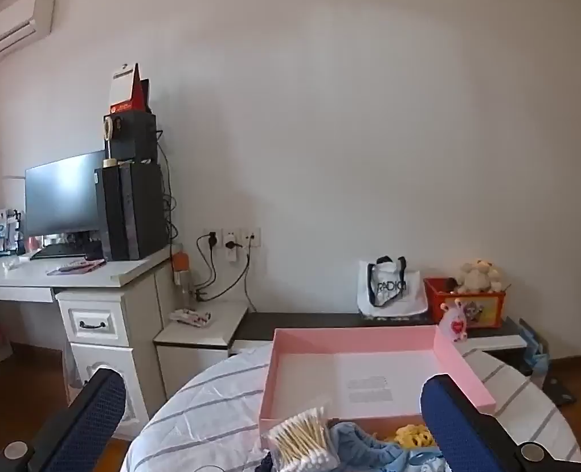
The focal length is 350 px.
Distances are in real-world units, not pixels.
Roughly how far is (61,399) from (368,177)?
1.895m

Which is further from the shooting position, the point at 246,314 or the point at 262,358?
the point at 246,314

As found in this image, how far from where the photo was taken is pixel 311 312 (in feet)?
5.298

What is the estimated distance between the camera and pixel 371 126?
147.6 centimetres

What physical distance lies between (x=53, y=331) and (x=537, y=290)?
9.180 feet

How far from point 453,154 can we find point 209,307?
1310 mm

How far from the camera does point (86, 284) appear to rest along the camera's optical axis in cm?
109.0

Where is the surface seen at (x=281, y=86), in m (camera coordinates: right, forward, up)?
(-0.036, 1.487, 0.668)

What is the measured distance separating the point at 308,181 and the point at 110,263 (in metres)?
0.888

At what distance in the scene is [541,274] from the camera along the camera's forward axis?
148.9cm

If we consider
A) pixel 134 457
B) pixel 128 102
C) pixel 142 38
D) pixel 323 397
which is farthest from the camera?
pixel 142 38

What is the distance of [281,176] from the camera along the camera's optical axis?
60.63 inches

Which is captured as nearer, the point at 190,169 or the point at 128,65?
the point at 128,65

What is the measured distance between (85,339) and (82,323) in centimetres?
6.7

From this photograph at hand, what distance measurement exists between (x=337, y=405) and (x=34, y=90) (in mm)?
2283

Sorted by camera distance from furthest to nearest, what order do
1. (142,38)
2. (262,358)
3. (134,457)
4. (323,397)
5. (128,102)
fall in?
(142,38), (128,102), (262,358), (323,397), (134,457)

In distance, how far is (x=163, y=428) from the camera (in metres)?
0.378

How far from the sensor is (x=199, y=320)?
4.584 ft

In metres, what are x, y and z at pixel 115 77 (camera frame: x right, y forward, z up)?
(-0.743, 1.311, 0.713)

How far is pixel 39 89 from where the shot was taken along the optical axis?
1.603 meters

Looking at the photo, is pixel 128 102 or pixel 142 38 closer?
pixel 128 102

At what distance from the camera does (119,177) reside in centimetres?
125.9

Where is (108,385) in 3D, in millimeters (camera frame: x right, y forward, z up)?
(-52, 86, -42)
